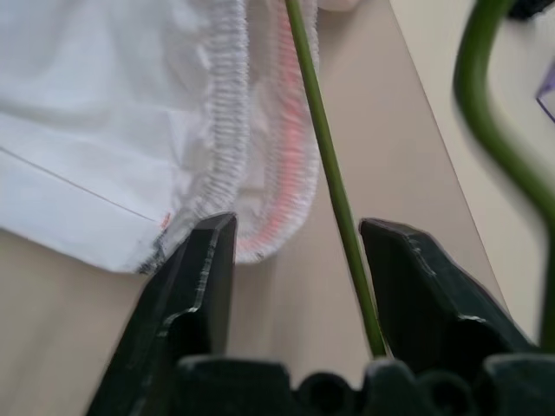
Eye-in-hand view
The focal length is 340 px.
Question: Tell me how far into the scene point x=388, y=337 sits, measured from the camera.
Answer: 8.0cm

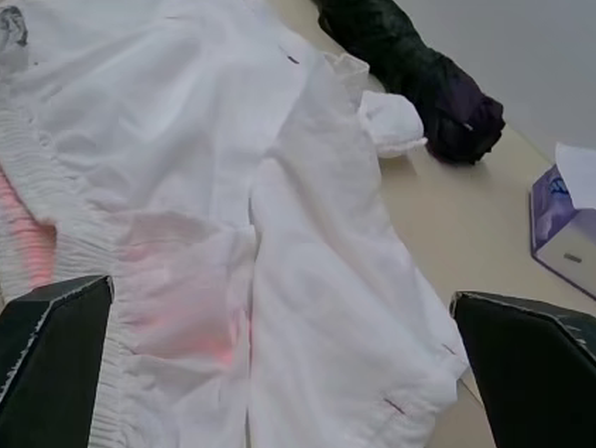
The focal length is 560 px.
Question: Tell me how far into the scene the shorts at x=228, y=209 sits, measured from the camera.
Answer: 29.4cm

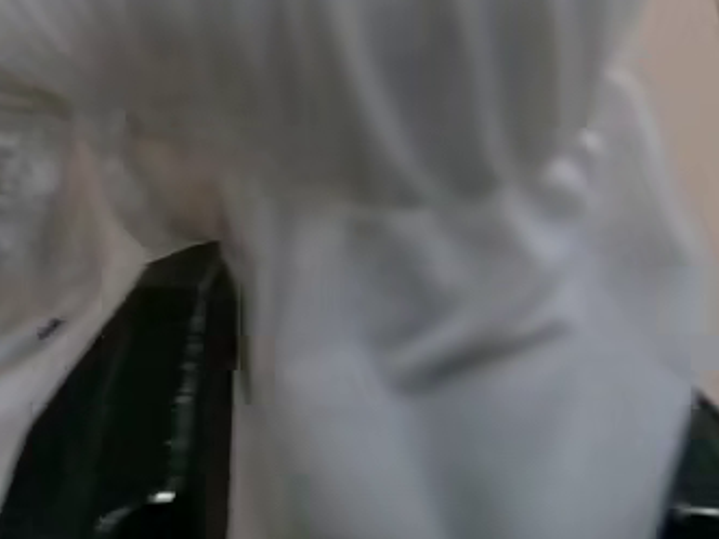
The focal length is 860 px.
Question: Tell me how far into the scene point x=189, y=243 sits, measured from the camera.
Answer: 8.1cm

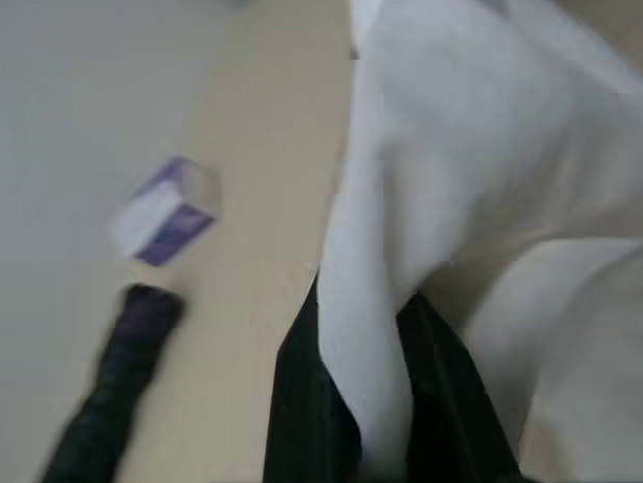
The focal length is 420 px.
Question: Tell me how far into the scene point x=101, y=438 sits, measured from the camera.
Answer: 40.1cm

